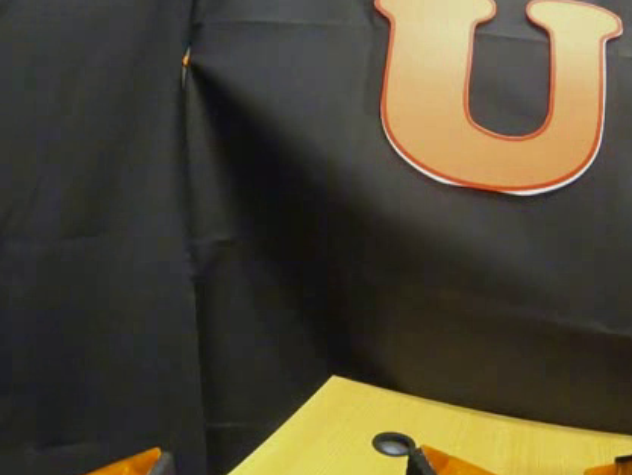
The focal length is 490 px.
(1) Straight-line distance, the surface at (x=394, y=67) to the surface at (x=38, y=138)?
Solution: 18.6 inches.
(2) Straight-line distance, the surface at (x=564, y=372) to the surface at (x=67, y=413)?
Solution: 27.1 inches.
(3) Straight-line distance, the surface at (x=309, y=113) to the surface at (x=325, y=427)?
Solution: 18.0 inches.
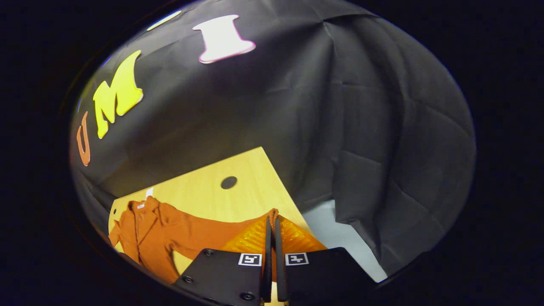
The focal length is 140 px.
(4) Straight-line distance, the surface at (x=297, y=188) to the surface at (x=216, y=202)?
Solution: 18.9 inches.
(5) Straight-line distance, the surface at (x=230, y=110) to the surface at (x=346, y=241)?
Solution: 40.3 inches.
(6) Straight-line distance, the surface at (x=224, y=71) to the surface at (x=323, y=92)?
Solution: 15.0 inches.
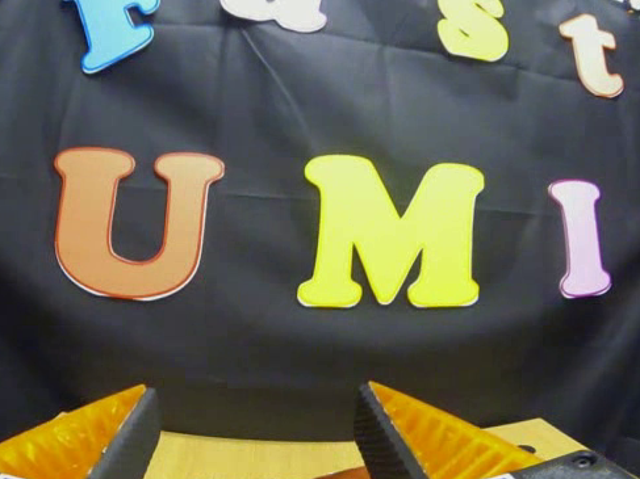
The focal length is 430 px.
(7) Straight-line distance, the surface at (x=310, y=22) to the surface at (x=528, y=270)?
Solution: 29.6 inches.
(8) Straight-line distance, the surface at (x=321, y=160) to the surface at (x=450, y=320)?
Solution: 17.0 inches.
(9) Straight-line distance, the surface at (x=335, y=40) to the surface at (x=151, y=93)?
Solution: 15.7 inches.
